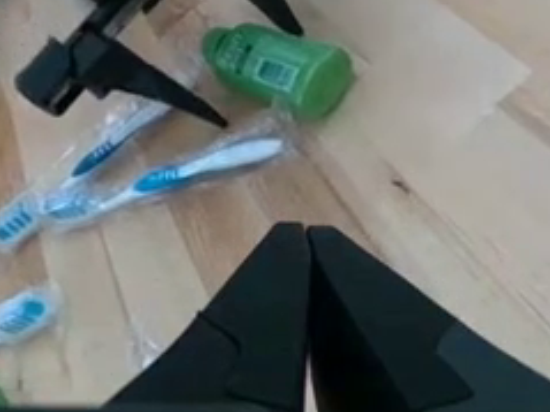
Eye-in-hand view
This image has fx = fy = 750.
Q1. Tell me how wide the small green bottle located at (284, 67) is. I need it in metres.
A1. 0.036

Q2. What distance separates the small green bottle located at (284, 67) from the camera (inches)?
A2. 14.5

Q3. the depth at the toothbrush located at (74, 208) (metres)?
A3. 0.439

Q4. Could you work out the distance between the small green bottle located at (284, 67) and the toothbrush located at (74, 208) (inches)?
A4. 6.2

